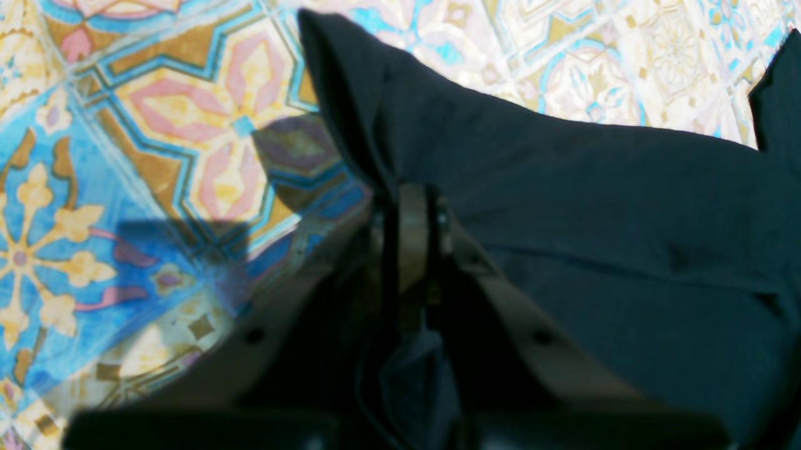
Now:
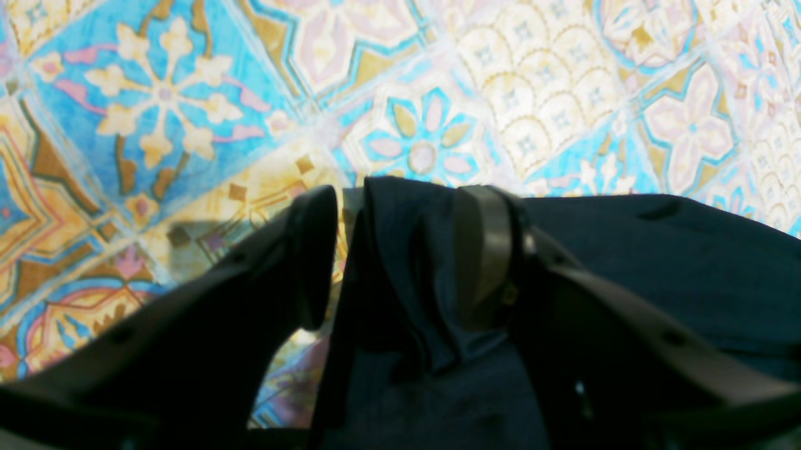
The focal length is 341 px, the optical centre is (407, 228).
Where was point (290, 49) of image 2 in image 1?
[184, 190]
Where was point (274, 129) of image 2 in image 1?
[162, 287]
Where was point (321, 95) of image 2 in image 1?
[226, 240]
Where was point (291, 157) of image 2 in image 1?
[183, 320]
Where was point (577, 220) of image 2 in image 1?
hidden
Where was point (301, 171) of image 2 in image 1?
[197, 336]
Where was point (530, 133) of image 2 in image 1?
hidden
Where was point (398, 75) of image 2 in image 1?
[321, 209]
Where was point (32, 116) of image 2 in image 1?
out of view
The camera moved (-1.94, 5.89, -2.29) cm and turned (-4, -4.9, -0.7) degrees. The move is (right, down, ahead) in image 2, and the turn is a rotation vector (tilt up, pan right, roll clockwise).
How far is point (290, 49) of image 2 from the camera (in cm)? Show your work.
Match in image 1: (184, 190)
Lens distortion: small
With the camera's turn undone = (184, 190) rotated by (4, 4.9, 0.7) degrees = (222, 166)
Disparity in y = 166 - 49 = 117 px
Pixels from centre = 166 - 228 = -62 px
Depth = (focal length * move down - pixels from centre * move ahead) / disparity = (341 * 5.89 - (-62) * (-2.29)) / 117 = (2008.49 - 141.98) / 117 = 1866.51 / 117 = 16.0 cm
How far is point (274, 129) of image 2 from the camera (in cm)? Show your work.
Match in image 1: (162, 287)
Lens distortion: small
With the camera's turn undone = (162, 287) rotated by (4, 4.9, 0.7) degrees = (205, 258)
Disparity in y = 258 - 129 = 129 px
Pixels from centre = 258 - 228 = 30 px
Depth = (focal length * move down - pixels from centre * move ahead) / disparity = (341 * 5.89 - 30 * (-2.29)) / 129 = (2008.49 - (-68.7)) / 129 = 2077.19 / 129 = 16.1 cm
